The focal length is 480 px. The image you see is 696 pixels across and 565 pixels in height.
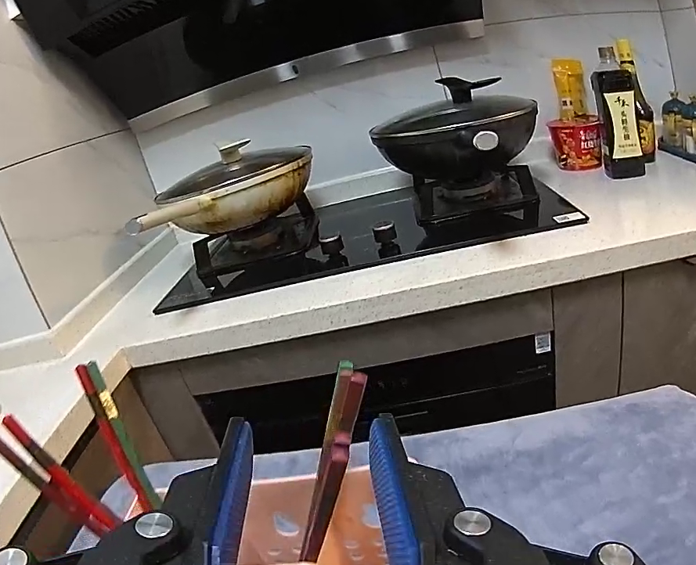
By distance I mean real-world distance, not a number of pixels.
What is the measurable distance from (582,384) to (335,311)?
427mm

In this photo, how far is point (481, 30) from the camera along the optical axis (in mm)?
981

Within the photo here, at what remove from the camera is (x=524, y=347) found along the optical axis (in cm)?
70.1

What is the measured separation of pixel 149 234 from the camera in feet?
3.800

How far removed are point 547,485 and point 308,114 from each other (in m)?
1.004

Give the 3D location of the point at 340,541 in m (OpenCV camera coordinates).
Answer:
(-0.003, 0.165, 0.279)

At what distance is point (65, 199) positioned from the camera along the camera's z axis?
33.37 inches

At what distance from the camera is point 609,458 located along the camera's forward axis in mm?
367

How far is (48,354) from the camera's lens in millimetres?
747

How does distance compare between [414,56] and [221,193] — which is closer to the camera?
[221,193]

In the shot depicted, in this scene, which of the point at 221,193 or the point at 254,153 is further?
the point at 254,153

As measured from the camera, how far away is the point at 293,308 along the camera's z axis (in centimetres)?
69.6

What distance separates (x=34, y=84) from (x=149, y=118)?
0.350m

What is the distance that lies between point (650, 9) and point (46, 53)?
1.469 metres

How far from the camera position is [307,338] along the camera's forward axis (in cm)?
71.0

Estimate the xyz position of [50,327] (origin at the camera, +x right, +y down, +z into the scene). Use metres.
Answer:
(-0.526, 0.074, 0.744)

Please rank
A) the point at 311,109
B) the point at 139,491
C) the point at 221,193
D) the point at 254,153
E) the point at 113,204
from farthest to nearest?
1. the point at 311,109
2. the point at 113,204
3. the point at 254,153
4. the point at 221,193
5. the point at 139,491

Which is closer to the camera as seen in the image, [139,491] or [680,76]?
[139,491]

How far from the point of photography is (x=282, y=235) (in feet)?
3.164

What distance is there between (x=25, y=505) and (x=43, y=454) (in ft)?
1.143

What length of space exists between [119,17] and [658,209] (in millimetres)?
1071

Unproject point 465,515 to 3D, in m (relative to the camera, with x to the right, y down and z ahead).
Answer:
(0.022, 0.041, 0.078)

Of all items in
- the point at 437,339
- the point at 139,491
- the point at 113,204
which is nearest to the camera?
the point at 139,491
